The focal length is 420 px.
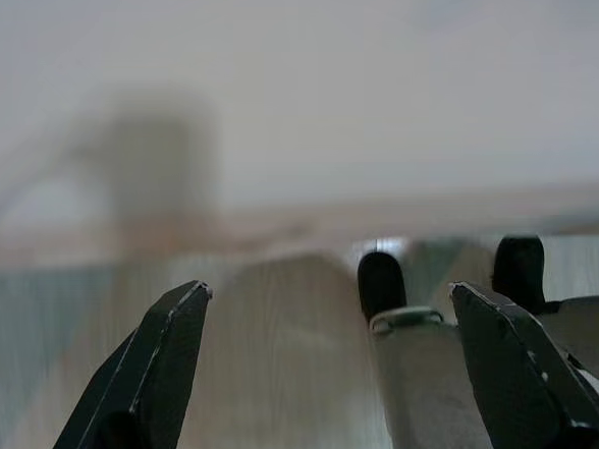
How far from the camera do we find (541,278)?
2.069 ft

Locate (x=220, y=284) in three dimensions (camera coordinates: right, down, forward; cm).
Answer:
(-12.4, 9.4, 65.2)

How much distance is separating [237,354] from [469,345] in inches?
23.41

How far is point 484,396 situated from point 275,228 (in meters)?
0.154

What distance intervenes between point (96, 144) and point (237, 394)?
0.543 meters

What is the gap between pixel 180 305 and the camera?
9.2 cm

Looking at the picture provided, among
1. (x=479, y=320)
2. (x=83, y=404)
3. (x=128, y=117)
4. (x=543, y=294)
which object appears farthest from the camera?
(x=543, y=294)

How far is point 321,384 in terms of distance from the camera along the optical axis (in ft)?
2.124

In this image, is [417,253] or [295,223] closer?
[295,223]

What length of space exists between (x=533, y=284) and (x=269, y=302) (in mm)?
401

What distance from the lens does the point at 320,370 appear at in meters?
0.647

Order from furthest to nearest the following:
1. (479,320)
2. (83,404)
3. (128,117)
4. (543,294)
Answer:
(543,294), (128,117), (479,320), (83,404)

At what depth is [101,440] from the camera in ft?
0.211

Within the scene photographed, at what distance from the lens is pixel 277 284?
64.8cm

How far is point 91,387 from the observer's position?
0.229ft

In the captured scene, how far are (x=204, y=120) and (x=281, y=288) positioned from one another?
0.470 m

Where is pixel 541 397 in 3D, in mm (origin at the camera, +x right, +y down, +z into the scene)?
(42, 30, 70)

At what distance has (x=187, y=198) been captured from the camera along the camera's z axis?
20.9 centimetres

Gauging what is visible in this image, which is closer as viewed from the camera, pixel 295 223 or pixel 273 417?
pixel 295 223

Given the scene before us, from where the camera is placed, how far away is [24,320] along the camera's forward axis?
0.679 metres

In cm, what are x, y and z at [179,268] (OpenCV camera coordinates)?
(-18.9, 6.9, 65.6)

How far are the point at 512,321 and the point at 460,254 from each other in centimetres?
60.5

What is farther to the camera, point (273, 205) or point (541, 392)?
point (273, 205)
